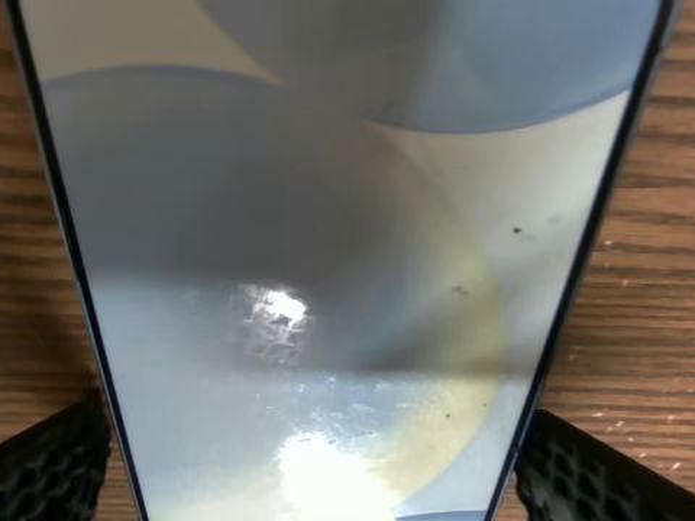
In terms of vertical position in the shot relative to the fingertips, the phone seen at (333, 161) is further up.
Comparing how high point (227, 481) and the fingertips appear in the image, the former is lower.
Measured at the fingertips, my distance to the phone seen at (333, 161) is 2.2in.
